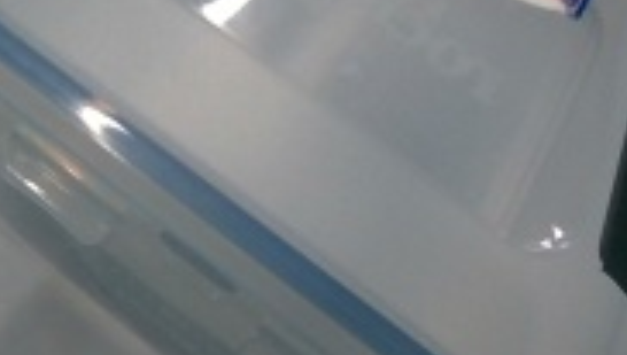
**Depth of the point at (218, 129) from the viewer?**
approximately 103 mm

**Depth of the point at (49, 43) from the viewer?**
approximately 99 mm

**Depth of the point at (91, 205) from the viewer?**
approximately 101 mm

